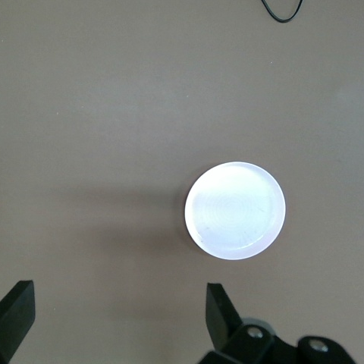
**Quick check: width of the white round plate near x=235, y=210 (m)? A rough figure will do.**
0.19 m

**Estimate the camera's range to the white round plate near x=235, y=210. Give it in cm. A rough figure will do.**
55 cm

